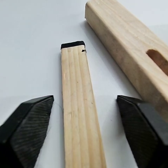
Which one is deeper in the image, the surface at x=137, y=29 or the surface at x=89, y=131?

surface at x=137, y=29

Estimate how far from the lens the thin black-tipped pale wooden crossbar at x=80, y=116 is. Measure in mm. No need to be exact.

81

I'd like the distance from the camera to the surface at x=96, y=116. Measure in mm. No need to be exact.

80

